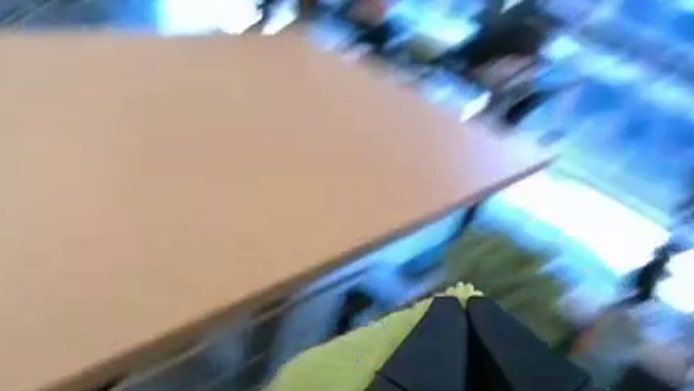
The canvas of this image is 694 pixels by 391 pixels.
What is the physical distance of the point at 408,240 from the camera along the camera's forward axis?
875 mm

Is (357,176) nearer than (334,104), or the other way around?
(357,176)

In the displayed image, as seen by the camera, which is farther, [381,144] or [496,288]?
[381,144]

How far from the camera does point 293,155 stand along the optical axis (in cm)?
92.5

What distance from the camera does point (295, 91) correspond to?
1154mm

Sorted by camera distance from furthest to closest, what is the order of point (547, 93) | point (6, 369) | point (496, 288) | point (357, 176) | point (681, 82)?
point (681, 82) > point (547, 93) > point (357, 176) > point (496, 288) > point (6, 369)

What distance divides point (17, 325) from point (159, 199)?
0.250 m

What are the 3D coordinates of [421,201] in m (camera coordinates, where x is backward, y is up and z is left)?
(-0.911, -0.009, -0.113)

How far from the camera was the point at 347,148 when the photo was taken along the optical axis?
3.287 ft

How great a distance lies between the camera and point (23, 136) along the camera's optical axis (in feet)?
2.561

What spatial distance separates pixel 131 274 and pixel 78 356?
0.117 metres

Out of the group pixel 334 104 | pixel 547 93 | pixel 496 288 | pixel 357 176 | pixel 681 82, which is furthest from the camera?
pixel 681 82

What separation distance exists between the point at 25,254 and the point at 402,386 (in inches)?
24.39

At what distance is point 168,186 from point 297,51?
66.3 centimetres

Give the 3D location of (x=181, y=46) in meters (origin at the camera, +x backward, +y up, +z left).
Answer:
(-1.201, 0.284, 0.313)

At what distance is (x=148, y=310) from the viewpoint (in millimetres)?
577

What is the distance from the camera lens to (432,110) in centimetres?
125.8

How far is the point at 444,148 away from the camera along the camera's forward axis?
1.108m

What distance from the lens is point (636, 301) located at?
54.1 centimetres

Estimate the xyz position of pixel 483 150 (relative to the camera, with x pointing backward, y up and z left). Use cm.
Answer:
(-114.7, 8.5, -26.0)

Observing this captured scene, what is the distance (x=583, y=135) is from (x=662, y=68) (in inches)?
20.50

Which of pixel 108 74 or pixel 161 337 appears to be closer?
pixel 161 337

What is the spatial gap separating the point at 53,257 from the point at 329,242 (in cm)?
30.0
